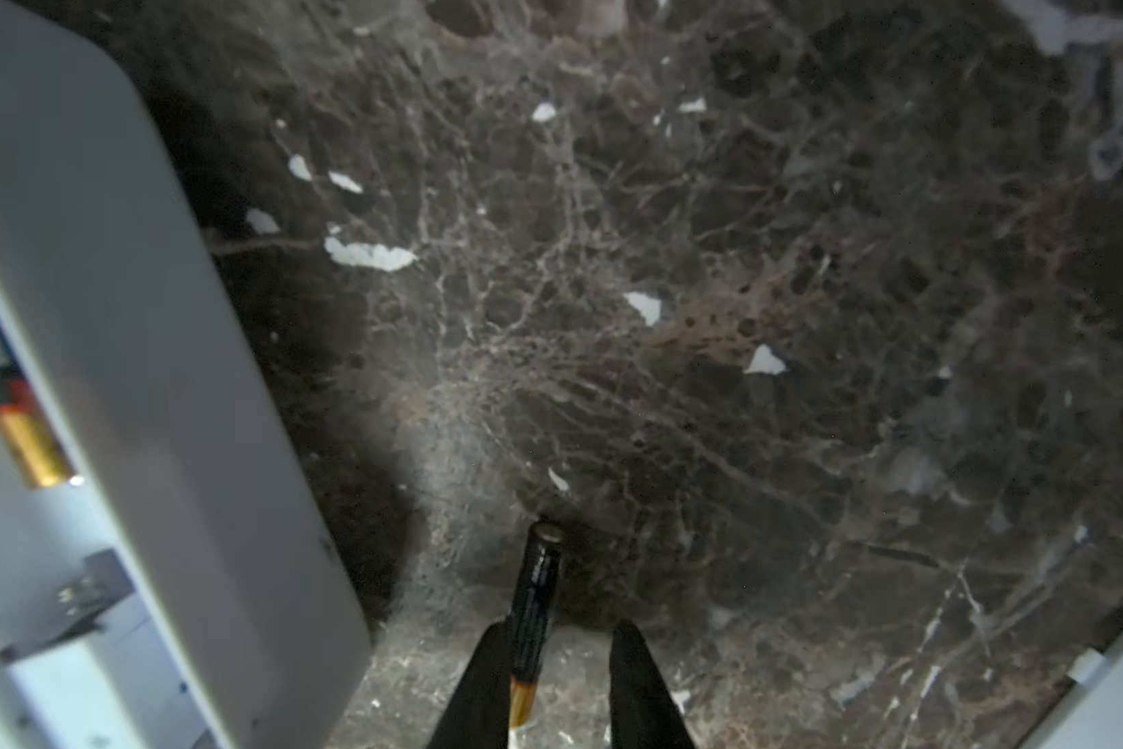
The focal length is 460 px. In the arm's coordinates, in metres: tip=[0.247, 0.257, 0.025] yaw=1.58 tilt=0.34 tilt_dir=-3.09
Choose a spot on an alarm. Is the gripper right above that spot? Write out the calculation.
Alarm: pixel (121, 359)
Going straight down, the gripper lands at: (558, 619)
Gap right in the image ≈ -0.060 m
Gap up in the image ≈ 0.057 m
Image right, in the arm's axes = (cos(yaw), sin(yaw)) = (cos(1.58), sin(1.58)) = (-0.009, 1.000)
Image up, in the arm's axes = (-sin(yaw), cos(yaw)) = (-1.000, -0.009)
Move = gap right * image right + gap up * image up = -0.060 * (-0.009, 1.000) + 0.057 * (-1.000, -0.009) = (-0.056, -0.061) m
Goal = tip + move = (0.247, 0.257) + (-0.056, -0.061) = (0.191, 0.196) m
Length of the move = sqrt((-0.056)^2 + (-0.061)^2) = 0.083 m
Lined up (within 0.02 m)? 0.083 >= 0.02, so no
